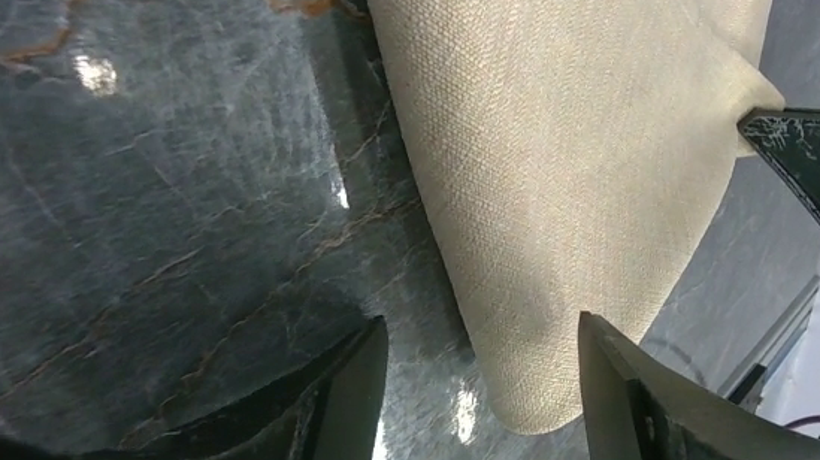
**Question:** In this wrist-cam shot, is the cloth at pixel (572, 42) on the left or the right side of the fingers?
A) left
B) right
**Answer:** B

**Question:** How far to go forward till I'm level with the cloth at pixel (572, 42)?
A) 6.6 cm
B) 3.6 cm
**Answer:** A

